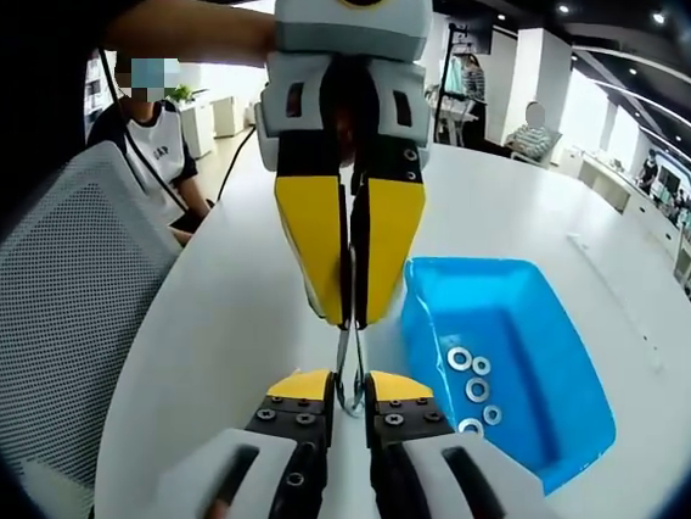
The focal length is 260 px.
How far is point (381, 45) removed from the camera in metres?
0.094

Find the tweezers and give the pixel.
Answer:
(348, 367)

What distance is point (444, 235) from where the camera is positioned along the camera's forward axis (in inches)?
11.51

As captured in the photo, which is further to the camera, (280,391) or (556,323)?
(556,323)

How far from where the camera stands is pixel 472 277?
0.592 ft

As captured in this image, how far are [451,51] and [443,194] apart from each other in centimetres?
176.2

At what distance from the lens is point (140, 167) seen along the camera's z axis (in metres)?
0.482

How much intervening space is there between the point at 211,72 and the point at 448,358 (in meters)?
4.557

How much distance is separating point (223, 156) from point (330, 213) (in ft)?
10.682

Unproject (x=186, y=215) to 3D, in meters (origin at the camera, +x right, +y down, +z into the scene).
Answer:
(-0.509, -0.140, 0.703)

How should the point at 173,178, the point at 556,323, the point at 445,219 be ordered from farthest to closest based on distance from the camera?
the point at 173,178
the point at 445,219
the point at 556,323

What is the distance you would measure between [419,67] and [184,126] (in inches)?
133.00

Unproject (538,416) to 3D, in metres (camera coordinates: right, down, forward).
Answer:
(0.138, 0.114, 0.120)

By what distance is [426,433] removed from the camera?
6.1cm

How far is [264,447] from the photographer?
0.050 meters

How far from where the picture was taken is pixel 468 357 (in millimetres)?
163

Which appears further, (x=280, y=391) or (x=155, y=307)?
(x=155, y=307)

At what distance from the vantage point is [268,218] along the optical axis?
0.301m
